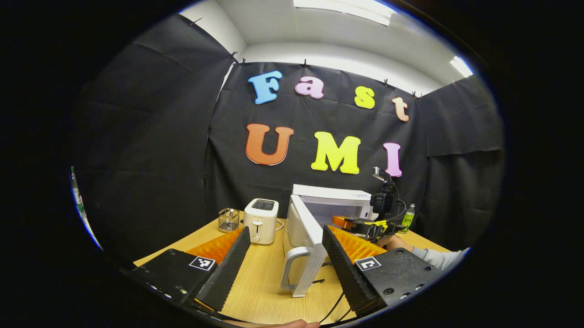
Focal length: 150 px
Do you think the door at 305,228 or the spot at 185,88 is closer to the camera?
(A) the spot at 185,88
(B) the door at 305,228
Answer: (B)
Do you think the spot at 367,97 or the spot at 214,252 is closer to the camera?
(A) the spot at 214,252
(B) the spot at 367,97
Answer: (A)
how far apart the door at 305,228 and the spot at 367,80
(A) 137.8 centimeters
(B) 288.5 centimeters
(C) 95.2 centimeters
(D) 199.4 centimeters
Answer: (A)
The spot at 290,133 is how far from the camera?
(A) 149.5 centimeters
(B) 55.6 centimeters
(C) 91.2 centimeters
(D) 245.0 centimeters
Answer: (C)
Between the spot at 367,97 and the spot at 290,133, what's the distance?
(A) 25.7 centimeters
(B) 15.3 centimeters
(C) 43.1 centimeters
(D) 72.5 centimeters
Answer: (D)
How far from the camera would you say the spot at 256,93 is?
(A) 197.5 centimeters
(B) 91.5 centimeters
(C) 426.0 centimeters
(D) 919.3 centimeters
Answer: (B)
